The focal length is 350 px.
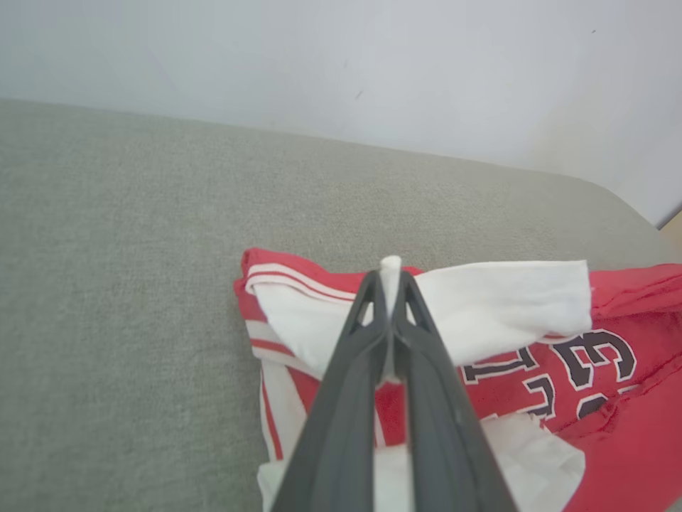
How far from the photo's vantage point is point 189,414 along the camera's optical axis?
0.148m

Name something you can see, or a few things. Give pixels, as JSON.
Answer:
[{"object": "white sleeve", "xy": [489, 305]}]

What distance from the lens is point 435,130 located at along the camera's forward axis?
0.601m

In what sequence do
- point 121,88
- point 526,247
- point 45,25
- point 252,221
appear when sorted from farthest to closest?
1. point 121,88
2. point 45,25
3. point 526,247
4. point 252,221

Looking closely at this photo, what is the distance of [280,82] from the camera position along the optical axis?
486 mm

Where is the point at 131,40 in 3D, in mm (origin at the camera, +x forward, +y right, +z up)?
(412, -240, 248)

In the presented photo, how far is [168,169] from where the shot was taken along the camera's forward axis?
26.1 centimetres

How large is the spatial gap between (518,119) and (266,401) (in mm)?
693

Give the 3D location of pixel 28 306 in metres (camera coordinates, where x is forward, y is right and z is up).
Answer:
(0.160, -0.141, -0.023)

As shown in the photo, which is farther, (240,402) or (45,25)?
(45,25)

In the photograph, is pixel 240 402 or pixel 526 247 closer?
pixel 240 402

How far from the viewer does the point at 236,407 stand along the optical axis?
0.155 m

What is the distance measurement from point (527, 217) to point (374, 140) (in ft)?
0.949

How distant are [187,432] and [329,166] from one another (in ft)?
0.837

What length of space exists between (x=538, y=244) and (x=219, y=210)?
32.2 centimetres

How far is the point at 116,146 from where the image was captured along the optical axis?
0.868 ft

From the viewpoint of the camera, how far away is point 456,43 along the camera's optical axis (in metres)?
0.508

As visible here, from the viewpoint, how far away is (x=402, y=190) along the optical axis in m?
0.348
